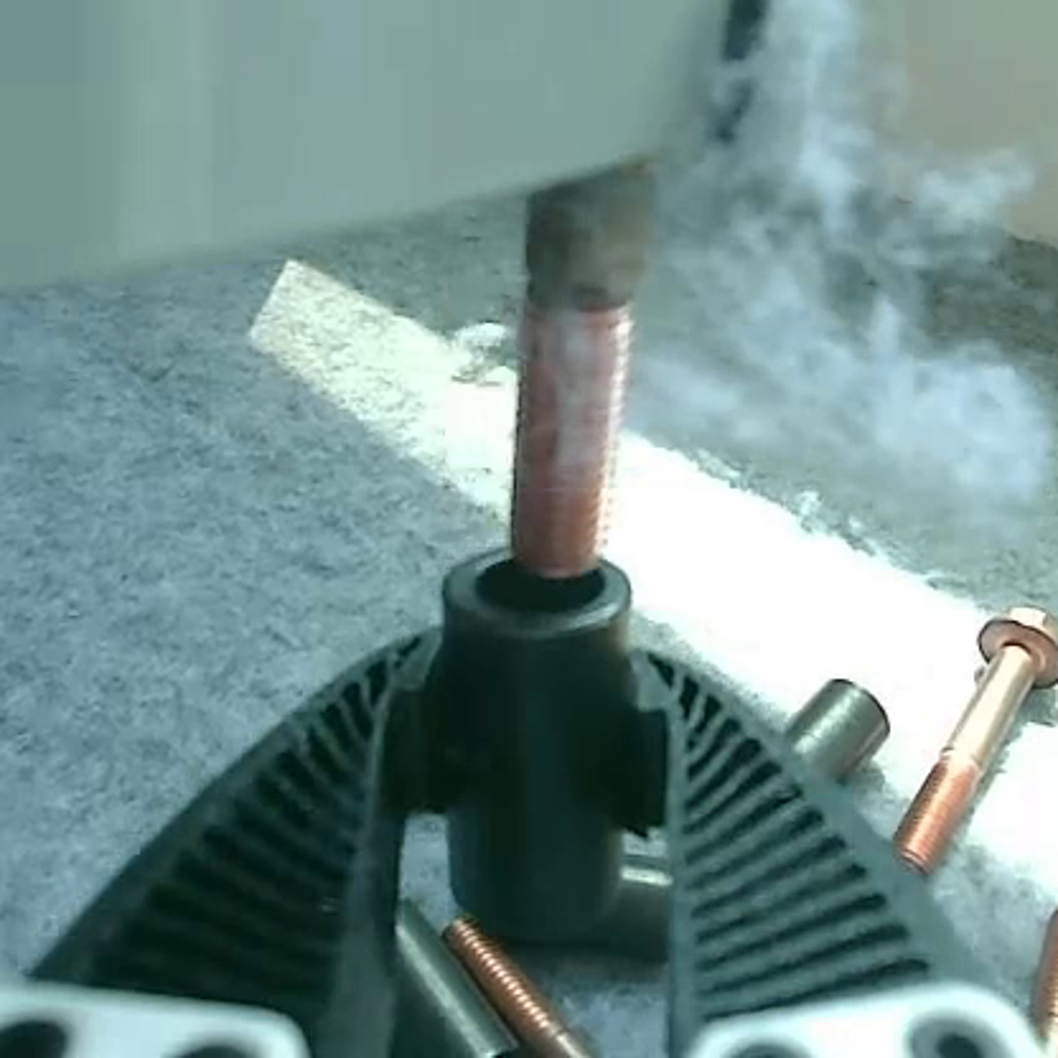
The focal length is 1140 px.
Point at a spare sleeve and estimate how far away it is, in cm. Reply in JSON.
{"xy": [835, 728], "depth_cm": 23.4}
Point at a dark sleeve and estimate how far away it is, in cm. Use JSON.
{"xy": [535, 766], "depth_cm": 11.0}
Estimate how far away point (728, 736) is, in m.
0.109
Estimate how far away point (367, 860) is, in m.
0.091
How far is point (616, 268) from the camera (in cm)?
9.7
